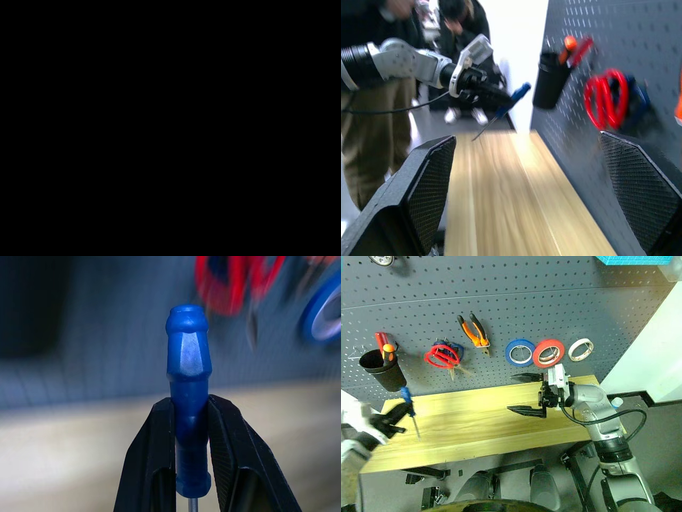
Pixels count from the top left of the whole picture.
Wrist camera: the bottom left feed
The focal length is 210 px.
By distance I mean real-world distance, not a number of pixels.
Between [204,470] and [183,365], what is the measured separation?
51 millimetres

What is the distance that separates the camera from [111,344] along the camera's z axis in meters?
0.28

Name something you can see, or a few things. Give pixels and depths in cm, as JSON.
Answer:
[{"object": "blue handle", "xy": [188, 384], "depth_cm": 9.1}]

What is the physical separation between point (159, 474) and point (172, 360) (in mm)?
49

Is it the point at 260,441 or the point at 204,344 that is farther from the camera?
the point at 204,344

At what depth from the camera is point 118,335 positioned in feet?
0.88

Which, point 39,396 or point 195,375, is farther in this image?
point 39,396

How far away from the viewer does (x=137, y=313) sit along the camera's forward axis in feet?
0.83

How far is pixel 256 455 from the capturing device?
0.06 metres

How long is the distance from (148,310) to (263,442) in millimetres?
223

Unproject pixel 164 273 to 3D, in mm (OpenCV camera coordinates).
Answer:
(-5, -124, 227)

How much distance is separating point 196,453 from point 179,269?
20.6 cm

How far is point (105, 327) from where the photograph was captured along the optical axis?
254 millimetres

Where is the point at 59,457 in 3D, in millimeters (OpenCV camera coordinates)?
(-147, 96, 280)

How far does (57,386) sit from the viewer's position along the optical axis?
0.977 feet

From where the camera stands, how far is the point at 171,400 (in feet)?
0.31

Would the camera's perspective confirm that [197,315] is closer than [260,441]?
No

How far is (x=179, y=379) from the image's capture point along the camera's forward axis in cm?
9.2
